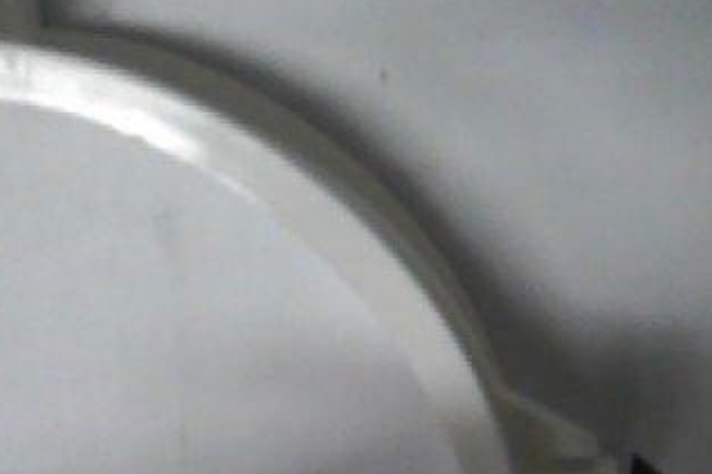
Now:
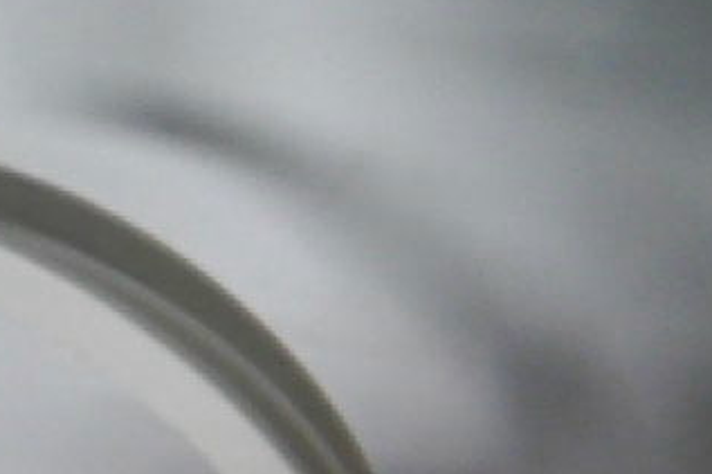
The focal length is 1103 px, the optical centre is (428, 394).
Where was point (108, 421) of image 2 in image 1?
out of view
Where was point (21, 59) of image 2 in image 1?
out of view
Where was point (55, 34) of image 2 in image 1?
out of view
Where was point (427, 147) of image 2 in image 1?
out of view
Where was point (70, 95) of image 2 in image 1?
out of view
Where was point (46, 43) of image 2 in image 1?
out of view
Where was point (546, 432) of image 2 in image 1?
out of view
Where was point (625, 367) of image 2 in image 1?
out of view
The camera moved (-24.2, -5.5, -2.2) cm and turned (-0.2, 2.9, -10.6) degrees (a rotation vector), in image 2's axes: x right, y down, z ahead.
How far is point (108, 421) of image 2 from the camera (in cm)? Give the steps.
Same point in image 1: out of view, so can't triangulate
Depth by eye ≈ 17.4 cm
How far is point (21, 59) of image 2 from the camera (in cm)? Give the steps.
Same point in image 1: out of view, so can't triangulate
Depth by eye ≈ 15.4 cm
